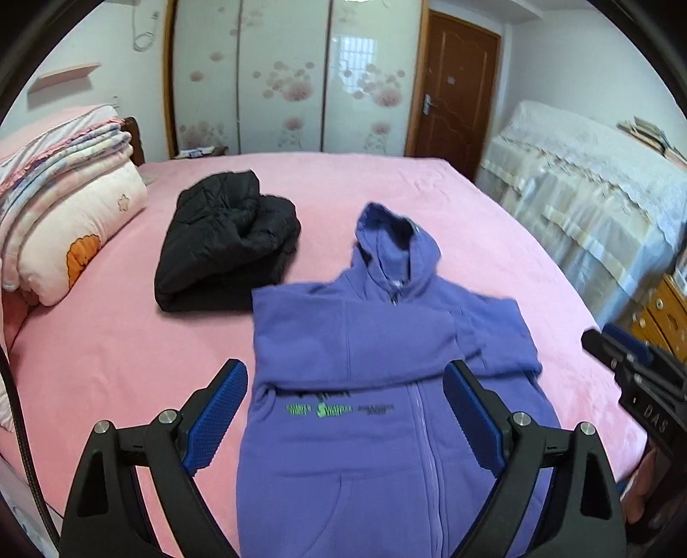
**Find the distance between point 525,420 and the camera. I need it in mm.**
61 mm

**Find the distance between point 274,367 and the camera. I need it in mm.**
325 mm

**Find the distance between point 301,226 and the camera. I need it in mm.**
620 mm

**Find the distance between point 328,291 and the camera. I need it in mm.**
447 mm

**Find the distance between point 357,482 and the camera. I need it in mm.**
231 mm

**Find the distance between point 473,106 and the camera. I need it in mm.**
2068 mm

